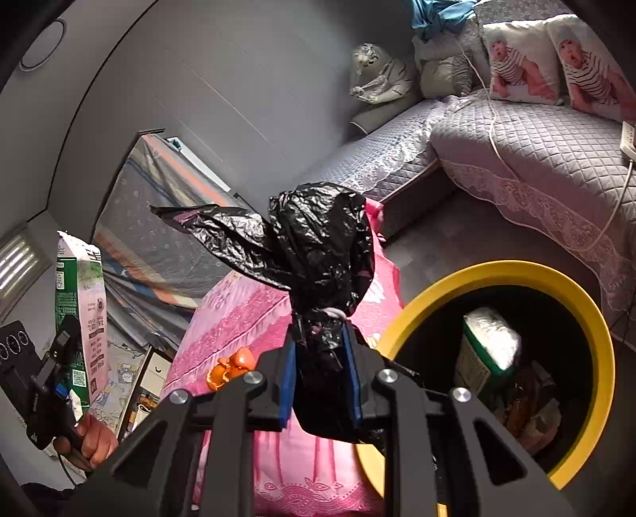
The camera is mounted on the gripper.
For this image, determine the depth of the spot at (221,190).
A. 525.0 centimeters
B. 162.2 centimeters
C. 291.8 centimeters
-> B.
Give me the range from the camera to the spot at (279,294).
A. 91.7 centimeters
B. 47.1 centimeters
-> B.
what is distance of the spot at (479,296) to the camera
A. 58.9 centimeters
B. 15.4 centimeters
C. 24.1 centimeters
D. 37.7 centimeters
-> C.
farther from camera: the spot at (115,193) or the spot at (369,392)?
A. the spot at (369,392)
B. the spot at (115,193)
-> B.
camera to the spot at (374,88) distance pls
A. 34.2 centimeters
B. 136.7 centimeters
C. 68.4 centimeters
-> B.
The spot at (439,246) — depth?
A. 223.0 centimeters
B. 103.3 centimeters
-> B.
